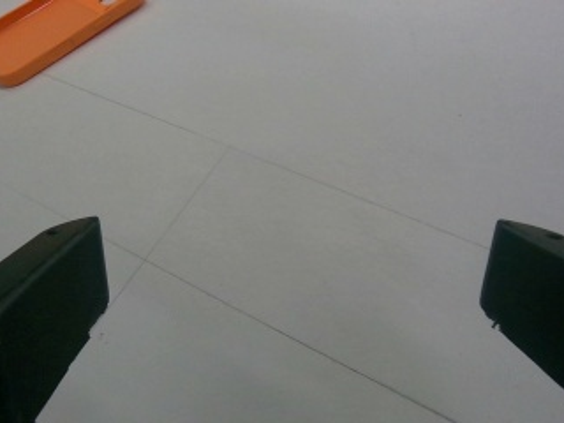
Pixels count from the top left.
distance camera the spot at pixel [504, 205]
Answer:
23.4cm.
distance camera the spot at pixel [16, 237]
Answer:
21.3cm.
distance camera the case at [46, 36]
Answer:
31.2cm.
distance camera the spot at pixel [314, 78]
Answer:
29.2cm.
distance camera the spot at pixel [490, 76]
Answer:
29.5cm.
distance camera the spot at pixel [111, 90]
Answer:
28.1cm.
